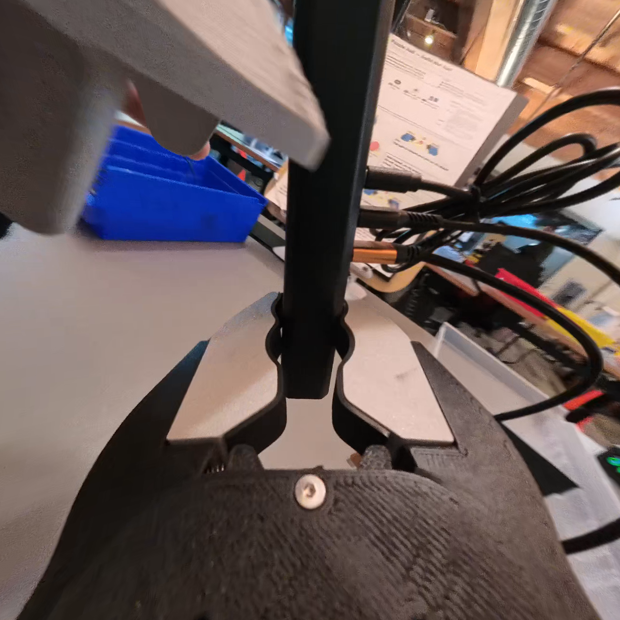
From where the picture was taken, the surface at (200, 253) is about 17.5 in away.
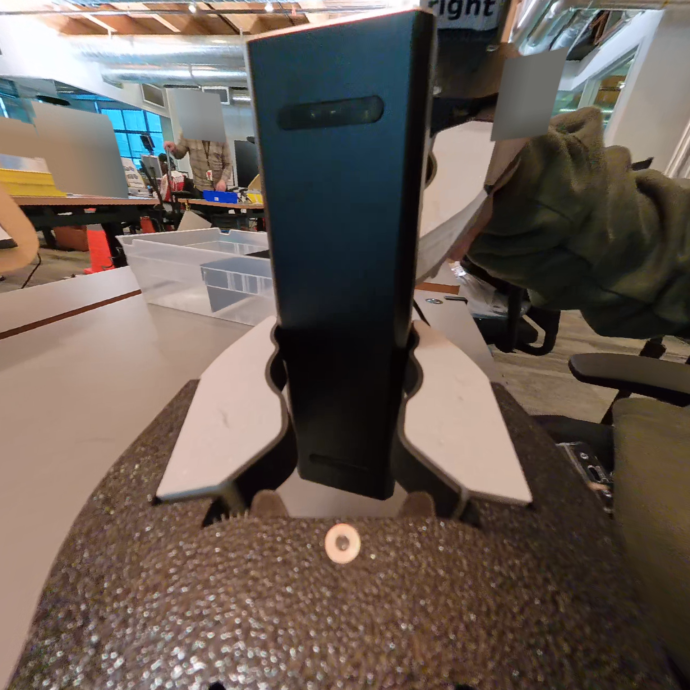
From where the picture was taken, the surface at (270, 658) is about 1.5 in away.
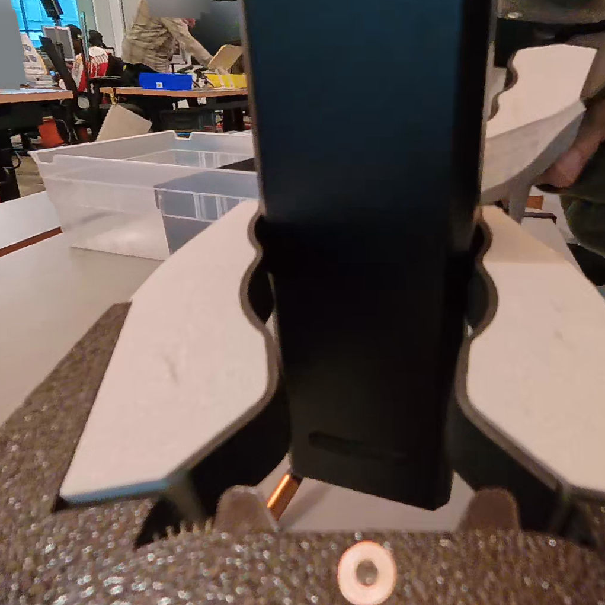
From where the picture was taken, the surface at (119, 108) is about 131.7 in away.
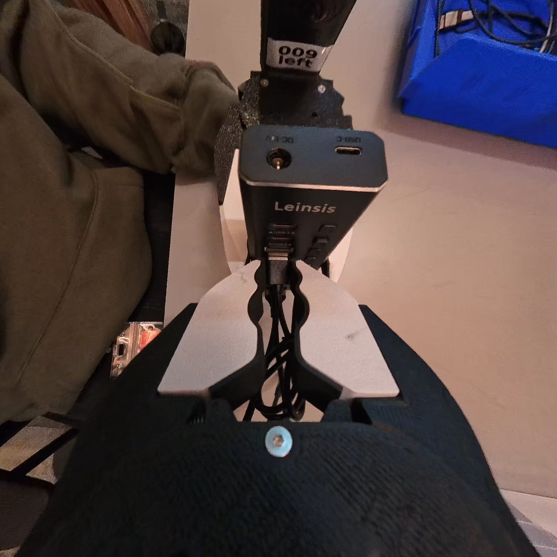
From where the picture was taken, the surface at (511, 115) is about 10.2 in away.
